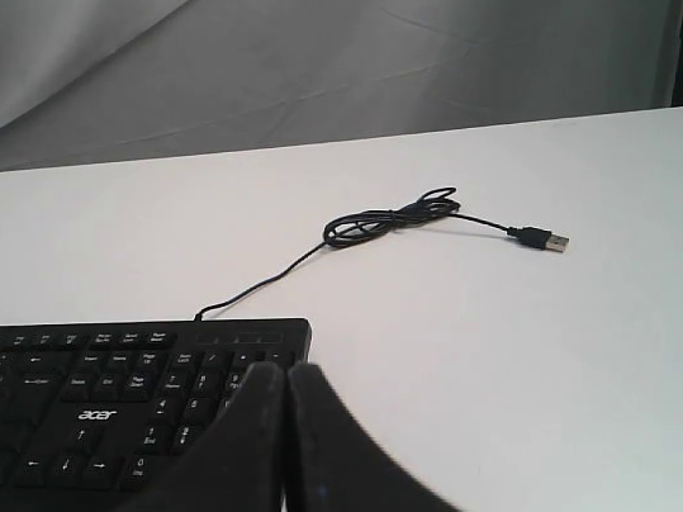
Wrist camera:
Horizontally, the keyboard at column 25, row 423 is offset from the gripper to the left.
